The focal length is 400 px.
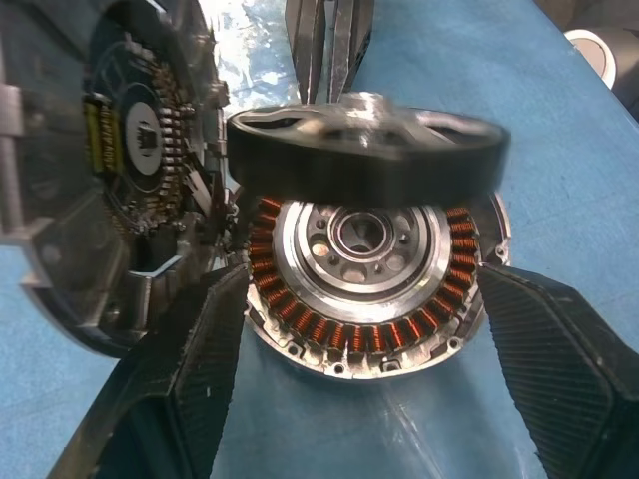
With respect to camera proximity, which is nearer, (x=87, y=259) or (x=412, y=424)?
(x=87, y=259)

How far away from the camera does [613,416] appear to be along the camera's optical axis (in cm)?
5.7

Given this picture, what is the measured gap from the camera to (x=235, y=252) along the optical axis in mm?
136

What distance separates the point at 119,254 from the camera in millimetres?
73

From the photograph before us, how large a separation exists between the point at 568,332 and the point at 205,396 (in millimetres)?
64

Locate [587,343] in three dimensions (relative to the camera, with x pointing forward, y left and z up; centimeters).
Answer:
(6.3, -4.3, -1.7)

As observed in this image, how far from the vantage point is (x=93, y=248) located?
2.59 inches

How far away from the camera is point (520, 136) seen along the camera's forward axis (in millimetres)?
182

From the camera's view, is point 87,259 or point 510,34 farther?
point 510,34

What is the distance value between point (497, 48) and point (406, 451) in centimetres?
20.0

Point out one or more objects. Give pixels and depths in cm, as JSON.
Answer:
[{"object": "motor housing", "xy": [364, 324], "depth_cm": 12.6}]

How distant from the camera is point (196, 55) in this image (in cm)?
10.2

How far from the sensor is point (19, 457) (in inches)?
5.33

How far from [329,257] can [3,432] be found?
133 mm

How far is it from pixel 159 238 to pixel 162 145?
0.88 inches

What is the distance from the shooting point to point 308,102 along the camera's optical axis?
6.26 inches

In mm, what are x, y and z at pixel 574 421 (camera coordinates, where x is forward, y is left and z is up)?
(65, -42, -30)
